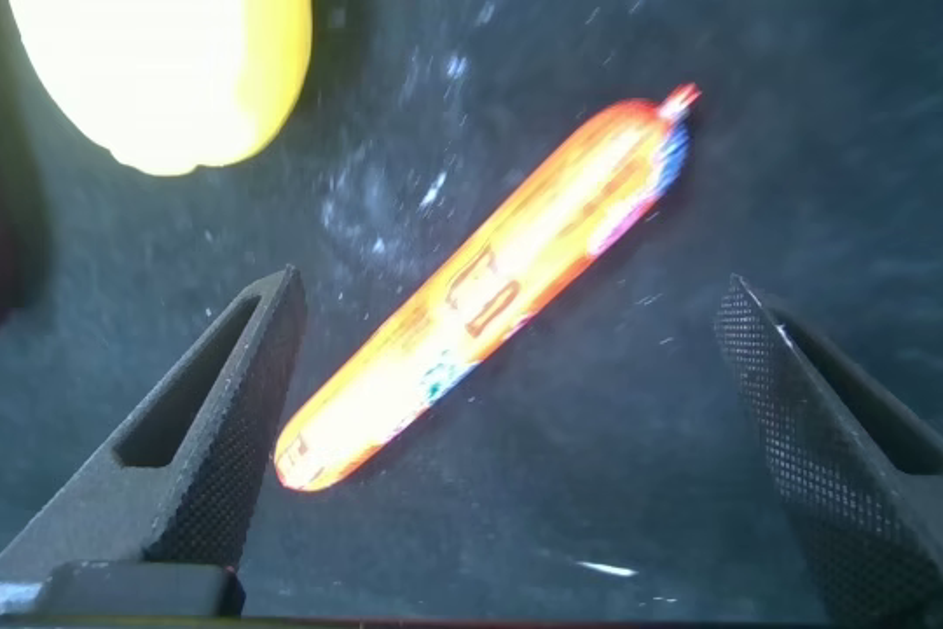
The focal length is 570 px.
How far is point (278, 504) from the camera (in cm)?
23.1
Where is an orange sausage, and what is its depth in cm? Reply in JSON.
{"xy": [601, 180], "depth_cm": 13.8}
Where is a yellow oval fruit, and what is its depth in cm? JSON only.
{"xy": [170, 76], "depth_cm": 12.7}
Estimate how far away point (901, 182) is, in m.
0.147
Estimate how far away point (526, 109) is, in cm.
16.0
